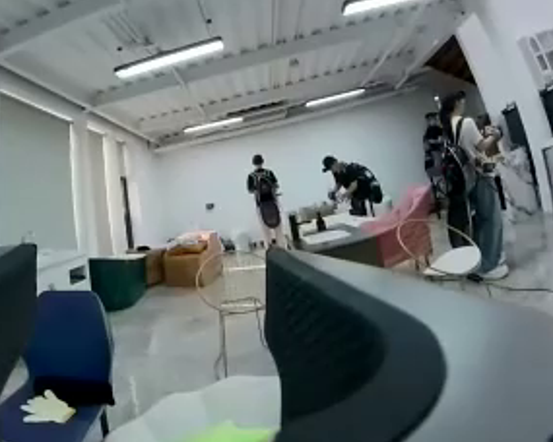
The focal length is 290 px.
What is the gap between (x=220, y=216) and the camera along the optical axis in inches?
219.05

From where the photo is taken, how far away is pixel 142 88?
328.0cm

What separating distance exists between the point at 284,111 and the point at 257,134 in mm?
667

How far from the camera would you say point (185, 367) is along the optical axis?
202.5 cm

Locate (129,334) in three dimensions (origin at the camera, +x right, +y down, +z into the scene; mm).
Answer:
(-1200, 1095, 2514)

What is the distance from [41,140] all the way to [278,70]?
347.8cm

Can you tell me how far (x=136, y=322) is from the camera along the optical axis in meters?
2.802

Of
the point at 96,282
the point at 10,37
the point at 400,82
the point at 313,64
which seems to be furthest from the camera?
the point at 400,82

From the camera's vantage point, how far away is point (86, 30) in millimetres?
1841

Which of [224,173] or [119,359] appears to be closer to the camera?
[119,359]

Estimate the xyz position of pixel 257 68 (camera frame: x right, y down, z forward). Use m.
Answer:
(-0.157, -2.075, 3.837)

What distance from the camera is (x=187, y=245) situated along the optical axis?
4003mm

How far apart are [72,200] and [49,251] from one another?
0.960 metres

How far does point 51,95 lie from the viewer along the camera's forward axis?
2.556 meters

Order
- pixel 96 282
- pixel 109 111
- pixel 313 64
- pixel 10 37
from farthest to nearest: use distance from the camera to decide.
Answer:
pixel 313 64 > pixel 109 111 > pixel 96 282 > pixel 10 37

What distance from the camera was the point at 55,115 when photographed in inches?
108.99

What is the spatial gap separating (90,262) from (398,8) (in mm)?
4727

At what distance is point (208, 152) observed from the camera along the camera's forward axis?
5382mm

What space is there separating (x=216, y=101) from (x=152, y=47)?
6.987 feet

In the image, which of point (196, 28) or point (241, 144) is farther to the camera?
point (241, 144)

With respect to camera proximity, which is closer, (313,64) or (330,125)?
(313,64)

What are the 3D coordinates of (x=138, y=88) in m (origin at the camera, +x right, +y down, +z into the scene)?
(-1.729, -1.689, 3.280)

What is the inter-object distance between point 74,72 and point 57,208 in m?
1.692
